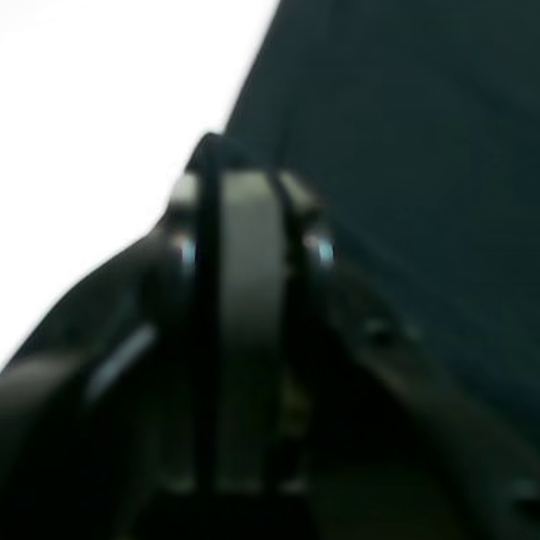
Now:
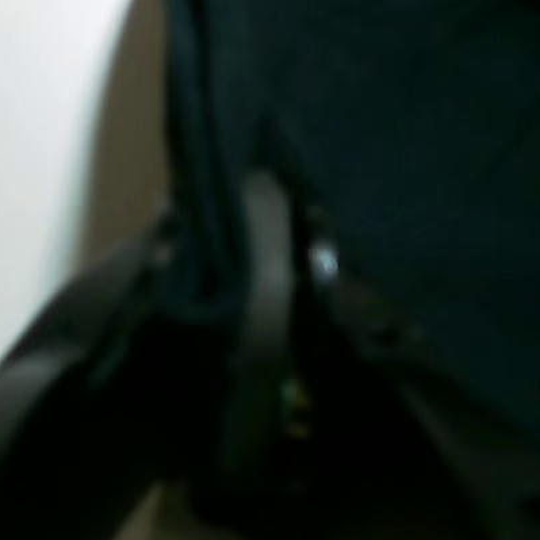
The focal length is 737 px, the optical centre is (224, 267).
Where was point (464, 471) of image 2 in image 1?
on the gripper
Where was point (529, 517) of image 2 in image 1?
on the gripper
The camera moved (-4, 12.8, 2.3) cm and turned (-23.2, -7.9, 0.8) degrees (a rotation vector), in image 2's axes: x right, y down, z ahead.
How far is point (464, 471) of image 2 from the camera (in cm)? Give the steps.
Match in image 1: it moves with the camera, so can't triangulate
Depth ≈ 6.7 cm
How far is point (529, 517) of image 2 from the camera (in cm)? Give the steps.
Match in image 1: it moves with the camera, so can't triangulate
Depth ≈ 6.2 cm
